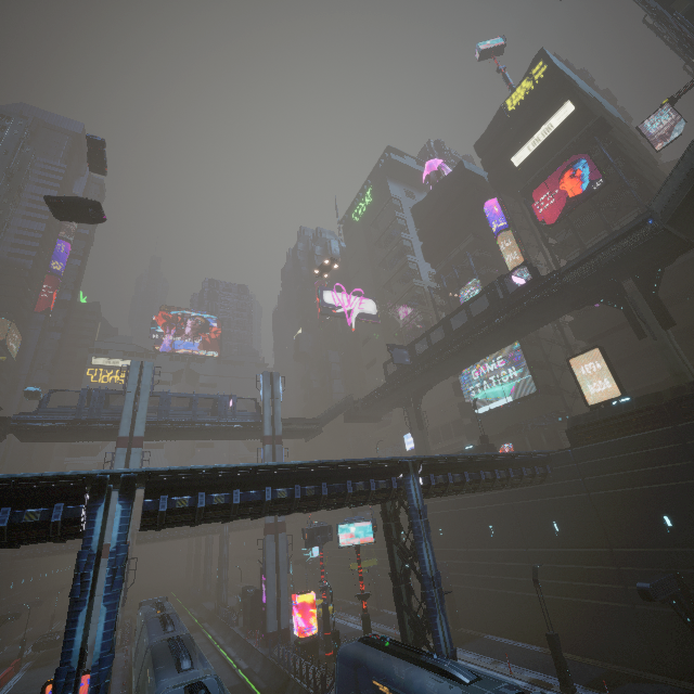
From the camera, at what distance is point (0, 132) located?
64.6m

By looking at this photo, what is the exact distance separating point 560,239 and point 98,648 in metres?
47.0

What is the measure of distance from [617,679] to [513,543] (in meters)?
8.69

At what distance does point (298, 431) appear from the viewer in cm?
4366

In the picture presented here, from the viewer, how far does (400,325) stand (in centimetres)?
6788

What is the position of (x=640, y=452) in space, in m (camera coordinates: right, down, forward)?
(17.26, 6.22, 20.42)

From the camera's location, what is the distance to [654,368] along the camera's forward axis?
94.7 feet

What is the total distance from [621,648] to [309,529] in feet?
69.1

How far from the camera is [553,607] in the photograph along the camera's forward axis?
23625 mm

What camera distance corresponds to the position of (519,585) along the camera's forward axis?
2584 centimetres

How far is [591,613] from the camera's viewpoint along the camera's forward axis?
2167cm

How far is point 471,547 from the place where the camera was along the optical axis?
1200 inches

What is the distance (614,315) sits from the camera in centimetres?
3188

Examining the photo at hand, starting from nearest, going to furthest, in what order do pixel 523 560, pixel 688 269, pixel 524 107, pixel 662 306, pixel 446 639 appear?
1. pixel 446 639
2. pixel 662 306
3. pixel 523 560
4. pixel 688 269
5. pixel 524 107

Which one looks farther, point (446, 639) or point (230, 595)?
point (230, 595)

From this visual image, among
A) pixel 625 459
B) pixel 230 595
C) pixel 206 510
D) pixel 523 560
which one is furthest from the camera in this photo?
pixel 230 595

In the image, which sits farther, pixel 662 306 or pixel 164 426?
pixel 164 426

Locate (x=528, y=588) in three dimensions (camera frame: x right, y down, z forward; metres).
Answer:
(13.22, 17.56, 25.25)

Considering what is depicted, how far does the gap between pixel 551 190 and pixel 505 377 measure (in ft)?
68.4

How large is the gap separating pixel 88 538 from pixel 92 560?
2.31 ft

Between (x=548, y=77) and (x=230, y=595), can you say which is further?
(x=230, y=595)

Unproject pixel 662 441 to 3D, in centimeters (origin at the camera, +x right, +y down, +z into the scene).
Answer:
(1782, 537, 1962)

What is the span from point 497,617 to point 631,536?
13.2 meters
